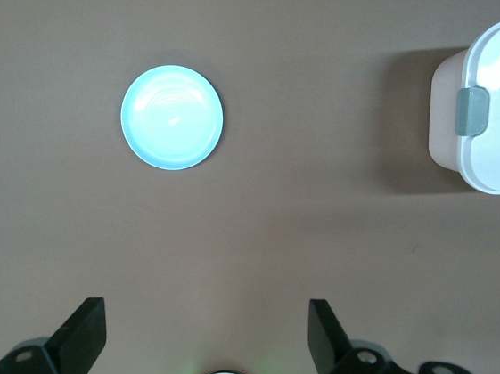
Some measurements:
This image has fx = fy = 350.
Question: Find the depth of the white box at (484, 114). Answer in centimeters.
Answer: It's roughly 46.6 cm from the lens.

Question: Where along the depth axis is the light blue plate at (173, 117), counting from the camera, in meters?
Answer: I'd estimate 0.624 m.

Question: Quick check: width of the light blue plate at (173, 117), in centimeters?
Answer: My estimate is 18.2 cm.

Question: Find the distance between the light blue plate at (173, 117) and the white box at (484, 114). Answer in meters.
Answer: That's roughly 0.476 m.

